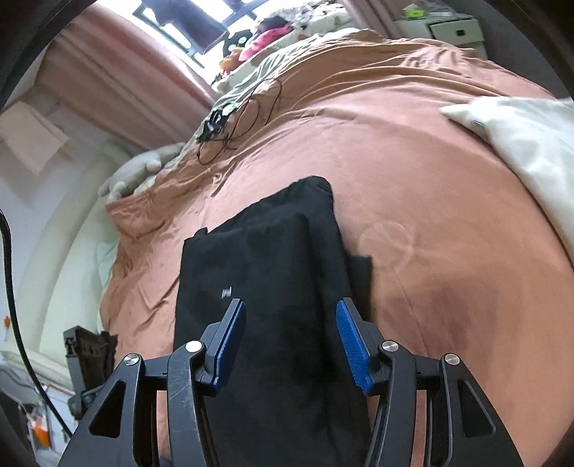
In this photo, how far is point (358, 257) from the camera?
0.197 meters

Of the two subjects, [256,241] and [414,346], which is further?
[256,241]

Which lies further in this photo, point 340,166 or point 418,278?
point 340,166

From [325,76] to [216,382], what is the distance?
68.6 centimetres

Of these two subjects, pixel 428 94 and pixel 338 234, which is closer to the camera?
pixel 338 234

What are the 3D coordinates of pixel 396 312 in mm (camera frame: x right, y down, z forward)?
(85, 52, 158)

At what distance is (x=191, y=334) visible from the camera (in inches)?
8.76

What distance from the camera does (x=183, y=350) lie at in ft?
0.229

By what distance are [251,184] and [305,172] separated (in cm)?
15.0

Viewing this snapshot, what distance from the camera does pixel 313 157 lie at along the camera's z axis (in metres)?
0.349

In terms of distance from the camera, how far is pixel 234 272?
21.2 centimetres

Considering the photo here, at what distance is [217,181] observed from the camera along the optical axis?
0.588m

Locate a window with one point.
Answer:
[173, 35]

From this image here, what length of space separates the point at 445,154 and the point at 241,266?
0.254 metres

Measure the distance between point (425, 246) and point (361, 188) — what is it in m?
0.111

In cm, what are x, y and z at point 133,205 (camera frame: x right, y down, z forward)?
(-79.3, -20.9, 90.3)

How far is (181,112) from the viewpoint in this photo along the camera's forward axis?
1.222m

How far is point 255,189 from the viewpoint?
1.366 feet
